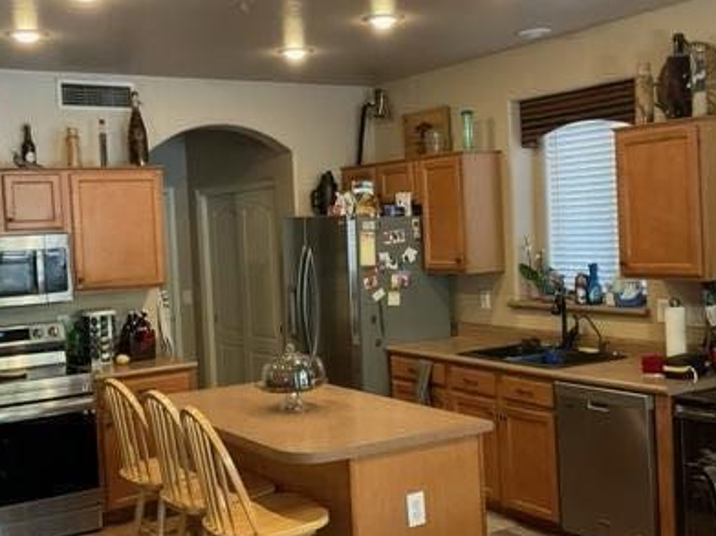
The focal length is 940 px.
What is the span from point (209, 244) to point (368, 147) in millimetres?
1849

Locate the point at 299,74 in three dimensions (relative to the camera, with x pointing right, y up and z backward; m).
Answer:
(-0.38, 1.27, -6.16)

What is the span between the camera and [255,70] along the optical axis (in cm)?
593

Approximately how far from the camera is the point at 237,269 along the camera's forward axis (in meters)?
7.56

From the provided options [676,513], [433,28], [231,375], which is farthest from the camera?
[231,375]

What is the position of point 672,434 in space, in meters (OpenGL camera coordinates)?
(1.36, -0.72, -4.06)

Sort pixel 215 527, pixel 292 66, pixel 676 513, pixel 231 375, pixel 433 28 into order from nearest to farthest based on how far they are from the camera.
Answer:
pixel 215 527 < pixel 676 513 < pixel 433 28 < pixel 292 66 < pixel 231 375

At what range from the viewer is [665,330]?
4669mm

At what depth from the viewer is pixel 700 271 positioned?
14.0ft

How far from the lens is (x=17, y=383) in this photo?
16.6 ft

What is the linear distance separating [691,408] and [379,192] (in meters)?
2.86

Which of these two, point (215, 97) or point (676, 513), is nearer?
point (676, 513)

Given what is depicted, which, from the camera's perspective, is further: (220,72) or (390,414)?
(220,72)

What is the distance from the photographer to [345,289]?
228 inches

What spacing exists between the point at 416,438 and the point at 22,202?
3058mm

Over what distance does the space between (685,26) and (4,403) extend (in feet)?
13.0

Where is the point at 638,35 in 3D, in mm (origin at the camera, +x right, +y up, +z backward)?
(1453, 1206, -4857)

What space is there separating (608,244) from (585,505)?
1513mm

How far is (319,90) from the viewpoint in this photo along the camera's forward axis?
21.8ft

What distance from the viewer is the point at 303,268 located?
6169 millimetres

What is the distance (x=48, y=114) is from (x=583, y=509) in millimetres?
3809

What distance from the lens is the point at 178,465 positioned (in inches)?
140

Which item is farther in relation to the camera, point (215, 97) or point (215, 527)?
point (215, 97)
